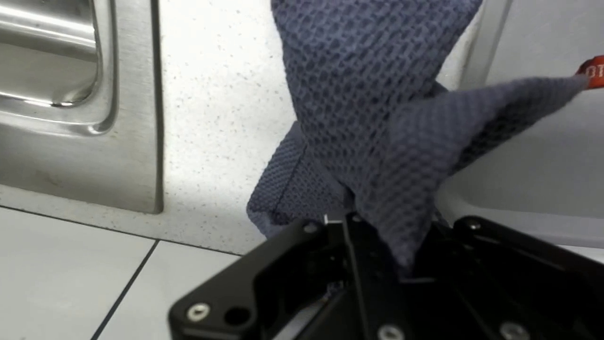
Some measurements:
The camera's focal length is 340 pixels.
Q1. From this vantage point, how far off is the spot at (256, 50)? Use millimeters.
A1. about 249 mm

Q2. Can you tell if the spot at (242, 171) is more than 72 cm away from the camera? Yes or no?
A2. no

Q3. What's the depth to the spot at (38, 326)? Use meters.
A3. about 0.27 m

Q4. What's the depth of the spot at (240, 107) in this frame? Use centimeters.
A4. about 27 cm

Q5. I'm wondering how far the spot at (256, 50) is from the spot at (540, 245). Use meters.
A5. about 0.21 m

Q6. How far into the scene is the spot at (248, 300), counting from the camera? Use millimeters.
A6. about 86 mm

